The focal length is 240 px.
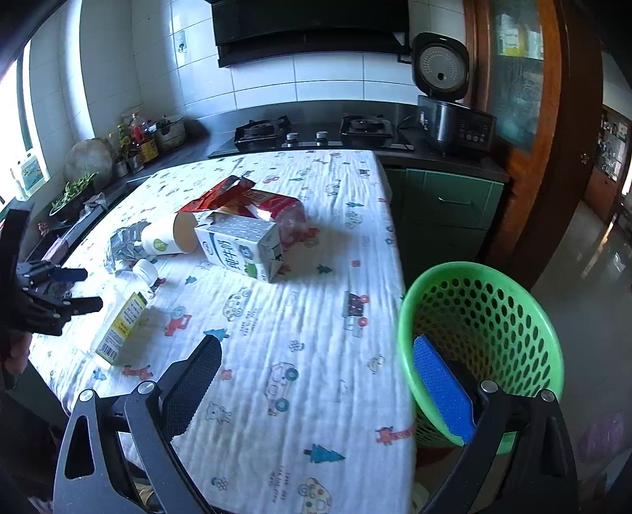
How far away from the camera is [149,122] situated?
2.996 feet

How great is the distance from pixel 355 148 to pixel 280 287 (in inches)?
24.63

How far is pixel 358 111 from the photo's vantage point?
0.995 meters

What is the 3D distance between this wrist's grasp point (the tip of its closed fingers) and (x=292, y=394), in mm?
105

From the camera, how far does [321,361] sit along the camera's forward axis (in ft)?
0.726

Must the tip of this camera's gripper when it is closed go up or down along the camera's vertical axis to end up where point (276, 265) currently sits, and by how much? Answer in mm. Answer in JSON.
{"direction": "up", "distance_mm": 42}

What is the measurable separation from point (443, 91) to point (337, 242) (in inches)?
36.22

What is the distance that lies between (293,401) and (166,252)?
0.950 feet

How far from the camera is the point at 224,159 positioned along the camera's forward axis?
0.695 m

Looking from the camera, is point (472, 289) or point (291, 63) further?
point (291, 63)

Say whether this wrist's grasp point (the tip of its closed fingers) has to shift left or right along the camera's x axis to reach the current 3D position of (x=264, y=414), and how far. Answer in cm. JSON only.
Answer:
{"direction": "left", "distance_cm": 4.6}

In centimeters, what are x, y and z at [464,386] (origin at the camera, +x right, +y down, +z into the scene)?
(5.2, 4.1, 6.6)

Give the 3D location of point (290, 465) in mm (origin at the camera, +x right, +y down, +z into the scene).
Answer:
(-20, 160, 151)

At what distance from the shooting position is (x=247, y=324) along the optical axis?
256 millimetres

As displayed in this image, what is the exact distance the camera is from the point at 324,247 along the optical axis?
13.41 inches

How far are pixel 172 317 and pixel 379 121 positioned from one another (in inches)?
37.80

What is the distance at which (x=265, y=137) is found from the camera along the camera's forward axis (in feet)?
2.821

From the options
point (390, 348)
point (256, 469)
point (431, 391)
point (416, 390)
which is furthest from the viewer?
point (390, 348)

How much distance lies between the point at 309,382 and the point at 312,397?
0.015m

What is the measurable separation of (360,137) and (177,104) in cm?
107.2

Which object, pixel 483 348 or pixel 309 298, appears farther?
pixel 483 348

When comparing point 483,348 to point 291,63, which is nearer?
point 483,348

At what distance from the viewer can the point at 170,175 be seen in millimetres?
674

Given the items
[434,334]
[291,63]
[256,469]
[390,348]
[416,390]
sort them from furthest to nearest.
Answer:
[291,63], [434,334], [390,348], [416,390], [256,469]

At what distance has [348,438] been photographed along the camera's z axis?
0.166 meters

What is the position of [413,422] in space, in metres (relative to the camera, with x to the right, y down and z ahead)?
(0.086, 0.133, 0.169)

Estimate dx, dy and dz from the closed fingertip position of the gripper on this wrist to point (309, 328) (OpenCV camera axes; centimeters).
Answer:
(-0.6, 2.5, 11.9)
